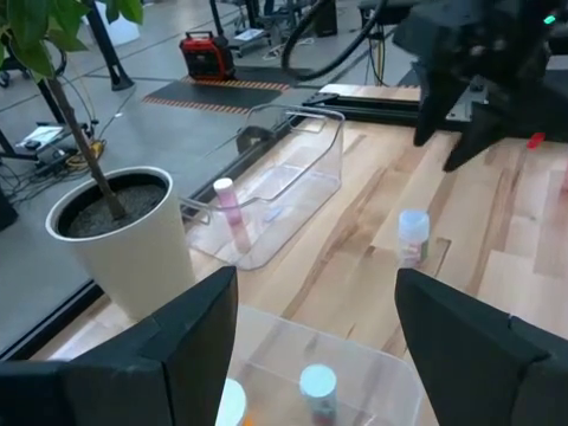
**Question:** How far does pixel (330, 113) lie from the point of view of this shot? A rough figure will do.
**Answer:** 768 millimeters

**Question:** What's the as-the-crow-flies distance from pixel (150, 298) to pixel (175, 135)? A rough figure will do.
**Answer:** 2756 millimeters

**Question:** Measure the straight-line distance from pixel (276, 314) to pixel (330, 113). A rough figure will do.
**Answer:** 479 millimeters

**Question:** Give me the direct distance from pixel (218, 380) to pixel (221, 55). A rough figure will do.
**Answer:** 4005 millimeters

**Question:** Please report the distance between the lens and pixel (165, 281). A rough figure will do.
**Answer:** 419 millimeters

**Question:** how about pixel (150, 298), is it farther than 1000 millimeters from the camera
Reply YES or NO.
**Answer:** NO

